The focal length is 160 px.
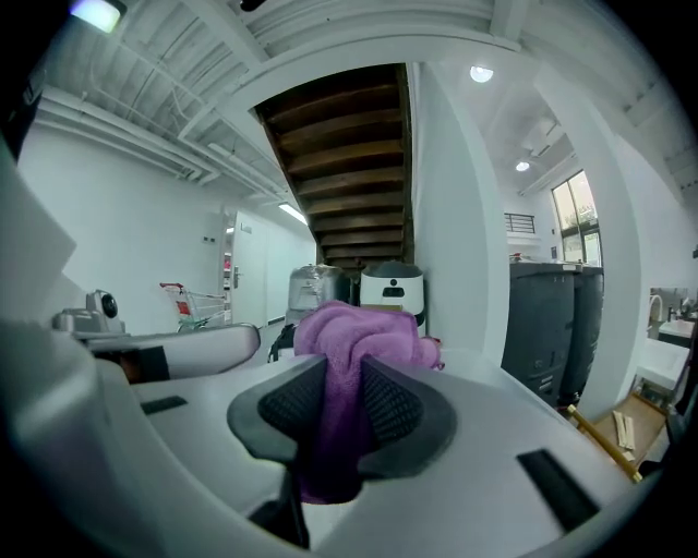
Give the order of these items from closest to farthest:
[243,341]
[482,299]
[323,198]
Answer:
[243,341]
[482,299]
[323,198]

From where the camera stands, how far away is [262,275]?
2934 millimetres

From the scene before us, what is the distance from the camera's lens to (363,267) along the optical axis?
2506 millimetres

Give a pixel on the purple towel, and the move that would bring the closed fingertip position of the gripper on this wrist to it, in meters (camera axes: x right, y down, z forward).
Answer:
(356, 328), offset (0.014, -0.014, 0.008)

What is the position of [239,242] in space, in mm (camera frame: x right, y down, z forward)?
(-1671, -498, 2277)

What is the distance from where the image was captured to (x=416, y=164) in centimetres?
155.5

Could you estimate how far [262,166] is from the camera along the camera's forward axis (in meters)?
1.93

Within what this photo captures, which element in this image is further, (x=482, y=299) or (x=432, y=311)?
(x=432, y=311)

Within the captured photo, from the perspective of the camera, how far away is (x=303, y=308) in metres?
1.47

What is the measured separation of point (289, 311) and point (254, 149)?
201.1 centimetres

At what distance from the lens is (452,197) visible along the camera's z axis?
0.77m

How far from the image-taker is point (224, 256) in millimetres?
2145

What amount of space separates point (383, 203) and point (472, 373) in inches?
69.14

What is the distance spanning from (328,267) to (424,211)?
1.10 metres

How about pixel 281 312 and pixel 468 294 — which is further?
pixel 281 312

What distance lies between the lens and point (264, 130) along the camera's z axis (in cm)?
112.8

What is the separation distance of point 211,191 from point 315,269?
2.06 m

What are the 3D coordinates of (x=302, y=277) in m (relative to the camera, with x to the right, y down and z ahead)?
(-0.414, 0.028, 1.515)
